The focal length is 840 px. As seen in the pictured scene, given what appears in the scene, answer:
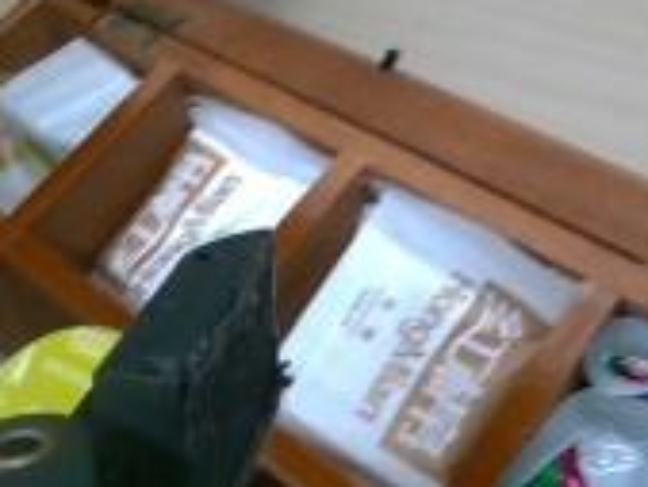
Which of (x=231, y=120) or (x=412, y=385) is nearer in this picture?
(x=412, y=385)

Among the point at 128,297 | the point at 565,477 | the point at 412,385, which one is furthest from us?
the point at 128,297

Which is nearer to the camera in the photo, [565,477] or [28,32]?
[565,477]

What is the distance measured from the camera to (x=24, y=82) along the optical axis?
23.8 cm

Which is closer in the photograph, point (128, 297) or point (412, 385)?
point (412, 385)

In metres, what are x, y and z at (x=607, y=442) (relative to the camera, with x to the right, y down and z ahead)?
(0.050, 0.035, 0.142)

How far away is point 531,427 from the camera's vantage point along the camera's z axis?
0.144 m

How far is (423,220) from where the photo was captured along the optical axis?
0.178 m

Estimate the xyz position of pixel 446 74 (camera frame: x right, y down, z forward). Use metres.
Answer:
(0.039, -0.053, 0.258)

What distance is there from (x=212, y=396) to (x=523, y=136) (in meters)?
0.123

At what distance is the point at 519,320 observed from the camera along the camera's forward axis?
0.169 metres

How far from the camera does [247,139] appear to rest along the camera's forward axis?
8.47 inches

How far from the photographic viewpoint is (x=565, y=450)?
14.5cm

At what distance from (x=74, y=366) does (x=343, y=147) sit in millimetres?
73

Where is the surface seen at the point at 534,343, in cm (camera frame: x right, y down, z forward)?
(4.3, 2.0, 16.6)

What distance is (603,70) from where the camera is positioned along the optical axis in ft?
0.790

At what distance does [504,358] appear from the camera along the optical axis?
165 mm

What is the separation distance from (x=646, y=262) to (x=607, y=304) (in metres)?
0.012

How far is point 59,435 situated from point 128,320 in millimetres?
114

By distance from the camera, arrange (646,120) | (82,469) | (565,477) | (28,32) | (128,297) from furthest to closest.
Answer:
1. (28,32)
2. (646,120)
3. (128,297)
4. (565,477)
5. (82,469)

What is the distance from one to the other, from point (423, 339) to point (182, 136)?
9.3 centimetres

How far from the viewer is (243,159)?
217 millimetres

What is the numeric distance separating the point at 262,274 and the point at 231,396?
1.6 centimetres
